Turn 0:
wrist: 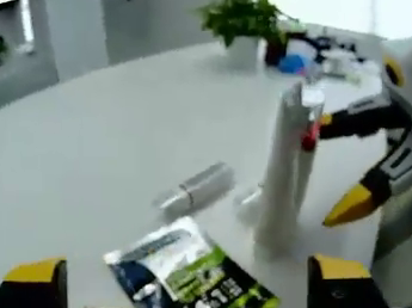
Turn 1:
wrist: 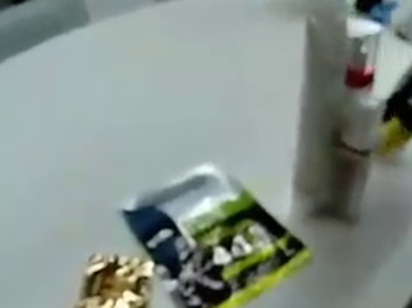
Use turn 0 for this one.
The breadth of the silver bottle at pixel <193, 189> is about 5cm.
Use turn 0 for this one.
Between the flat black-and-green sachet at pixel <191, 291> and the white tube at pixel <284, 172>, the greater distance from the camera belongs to the flat black-and-green sachet.
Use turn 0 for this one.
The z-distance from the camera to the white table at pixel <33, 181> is 40cm.
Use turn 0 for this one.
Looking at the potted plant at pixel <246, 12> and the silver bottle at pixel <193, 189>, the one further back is the potted plant.
